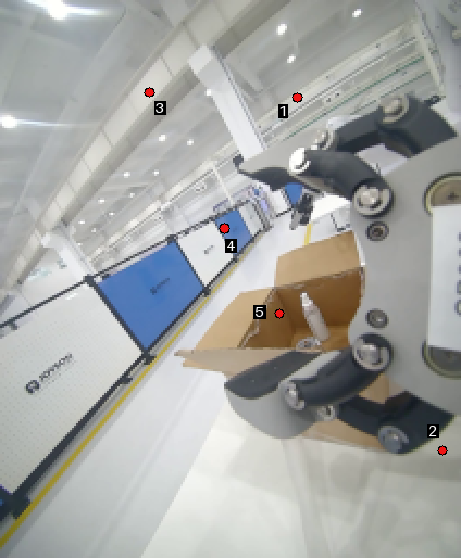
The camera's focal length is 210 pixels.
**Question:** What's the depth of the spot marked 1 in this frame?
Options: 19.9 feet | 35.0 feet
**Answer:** 19.9 feet

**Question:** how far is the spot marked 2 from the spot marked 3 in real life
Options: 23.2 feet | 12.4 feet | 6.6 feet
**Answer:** 23.2 feet

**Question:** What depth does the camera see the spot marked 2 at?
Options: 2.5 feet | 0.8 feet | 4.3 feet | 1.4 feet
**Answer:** 0.8 feet

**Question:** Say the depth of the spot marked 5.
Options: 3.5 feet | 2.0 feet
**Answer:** 2.0 feet

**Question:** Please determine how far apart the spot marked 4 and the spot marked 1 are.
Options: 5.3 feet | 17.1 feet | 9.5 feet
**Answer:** 17.1 feet

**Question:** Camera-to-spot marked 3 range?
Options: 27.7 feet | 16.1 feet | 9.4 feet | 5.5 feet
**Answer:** 16.1 feet

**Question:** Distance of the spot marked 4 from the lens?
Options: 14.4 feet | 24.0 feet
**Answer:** 14.4 feet

